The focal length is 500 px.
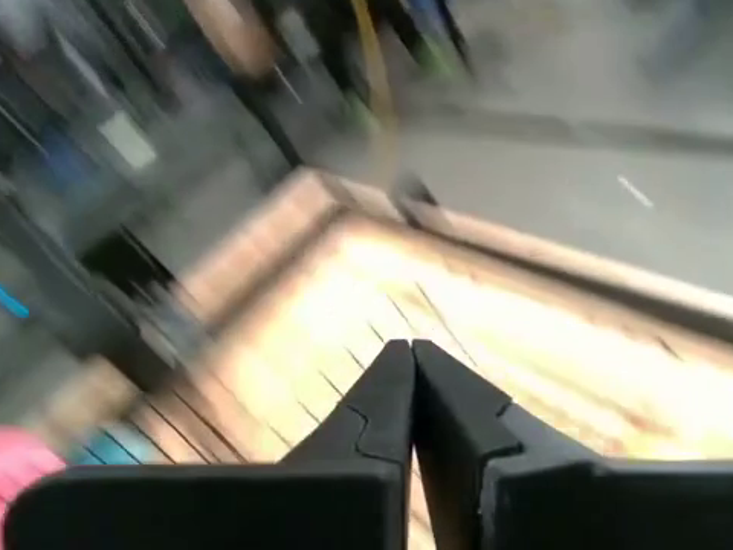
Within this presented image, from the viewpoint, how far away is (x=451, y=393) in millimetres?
78

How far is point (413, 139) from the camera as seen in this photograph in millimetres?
2868

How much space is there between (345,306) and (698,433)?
0.397m

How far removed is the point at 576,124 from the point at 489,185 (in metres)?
0.505

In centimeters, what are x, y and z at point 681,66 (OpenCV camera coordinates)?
(142.1, -94.0, 221.5)

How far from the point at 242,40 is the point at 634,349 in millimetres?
2520

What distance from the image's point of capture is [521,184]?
216.2 centimetres

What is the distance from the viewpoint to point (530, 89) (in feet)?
8.779

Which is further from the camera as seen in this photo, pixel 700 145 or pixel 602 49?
pixel 602 49

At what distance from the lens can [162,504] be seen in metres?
0.035

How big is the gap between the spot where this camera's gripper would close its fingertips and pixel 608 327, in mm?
408

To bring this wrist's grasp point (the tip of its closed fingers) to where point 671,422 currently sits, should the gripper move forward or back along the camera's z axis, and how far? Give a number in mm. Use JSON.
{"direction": "forward", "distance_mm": 268}

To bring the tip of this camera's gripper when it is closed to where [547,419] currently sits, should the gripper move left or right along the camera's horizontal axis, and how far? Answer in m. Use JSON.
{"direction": "right", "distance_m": 0.145}

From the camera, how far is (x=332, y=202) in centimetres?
84.7

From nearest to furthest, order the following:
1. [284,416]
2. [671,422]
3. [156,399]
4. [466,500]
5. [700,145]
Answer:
1. [466,500]
2. [671,422]
3. [284,416]
4. [156,399]
5. [700,145]

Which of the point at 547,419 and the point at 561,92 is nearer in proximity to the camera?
the point at 547,419

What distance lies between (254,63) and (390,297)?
2.279 meters

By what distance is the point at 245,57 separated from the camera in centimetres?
248.7

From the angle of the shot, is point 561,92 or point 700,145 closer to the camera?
point 700,145

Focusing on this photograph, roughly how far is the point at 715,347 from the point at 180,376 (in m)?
0.614

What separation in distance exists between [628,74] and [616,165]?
0.702 m

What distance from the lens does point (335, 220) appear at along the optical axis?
2.627ft

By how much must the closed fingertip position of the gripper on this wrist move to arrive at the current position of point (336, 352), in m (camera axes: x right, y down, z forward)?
(-0.046, 0.073, 0.482)

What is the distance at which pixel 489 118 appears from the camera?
2.677m

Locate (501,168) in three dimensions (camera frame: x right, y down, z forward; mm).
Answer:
(629, -494, 2304)

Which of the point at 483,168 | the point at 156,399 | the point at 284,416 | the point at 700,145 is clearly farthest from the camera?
the point at 483,168

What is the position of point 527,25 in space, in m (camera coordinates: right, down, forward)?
(1.046, -1.622, 3.199)
